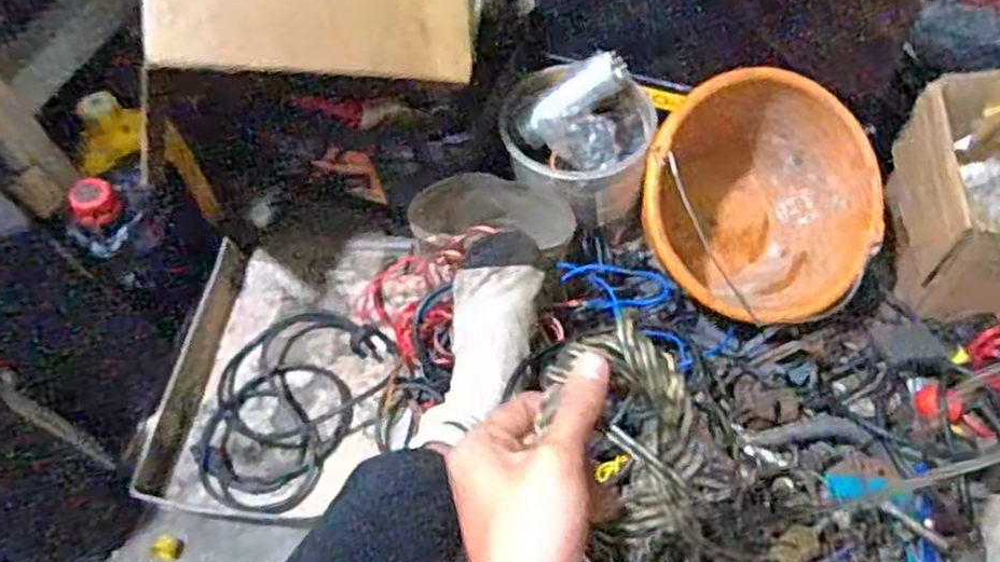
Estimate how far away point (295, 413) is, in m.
0.81
